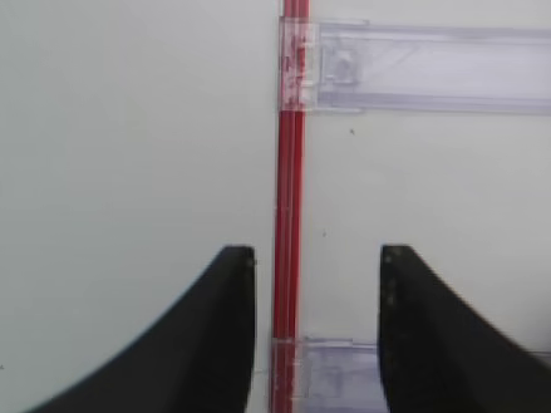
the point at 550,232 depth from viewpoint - 26.2 centimeters
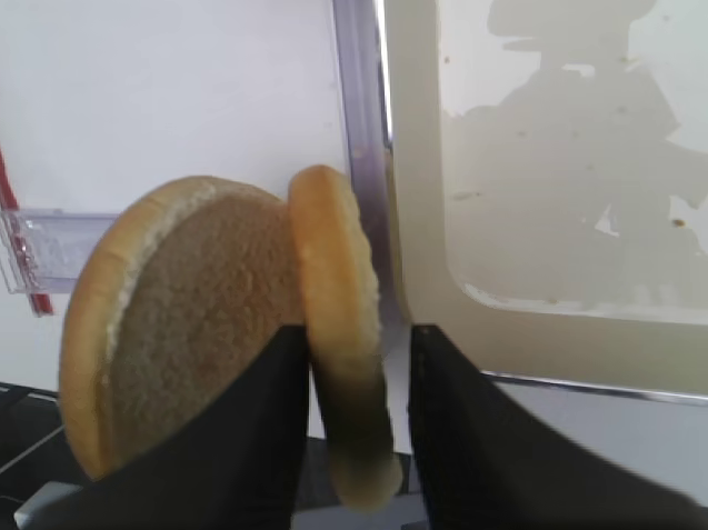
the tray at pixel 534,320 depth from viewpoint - 17.2 centimeters
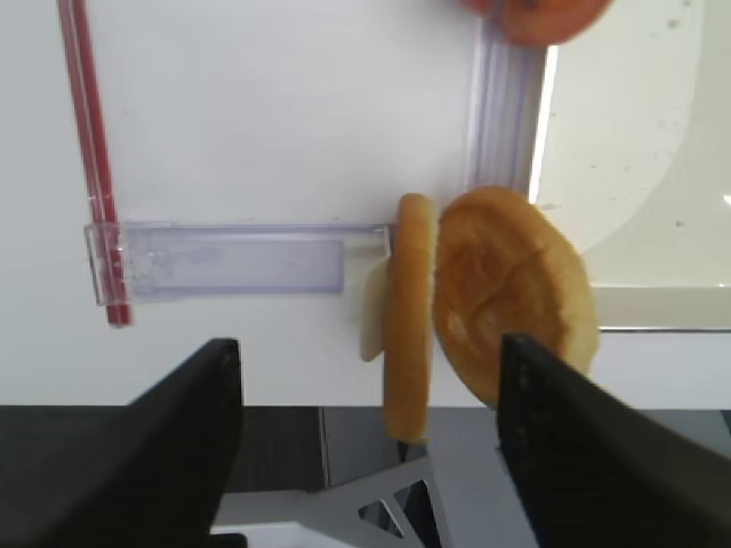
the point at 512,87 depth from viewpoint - 23.2 centimeters
